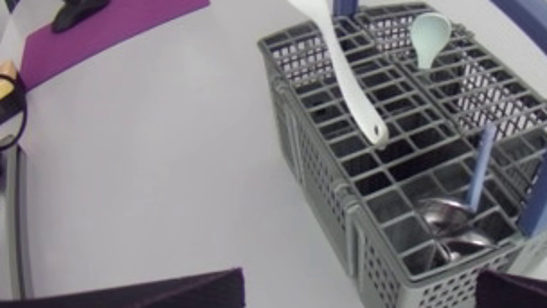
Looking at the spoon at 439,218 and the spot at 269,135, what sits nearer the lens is the spoon at 439,218.
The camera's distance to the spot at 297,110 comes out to 24 cm.
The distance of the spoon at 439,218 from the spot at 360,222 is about 4 cm.
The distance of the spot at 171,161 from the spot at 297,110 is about 20 cm.
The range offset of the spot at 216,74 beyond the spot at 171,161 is 9 cm.
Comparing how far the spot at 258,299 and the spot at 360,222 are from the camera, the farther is the spot at 258,299.
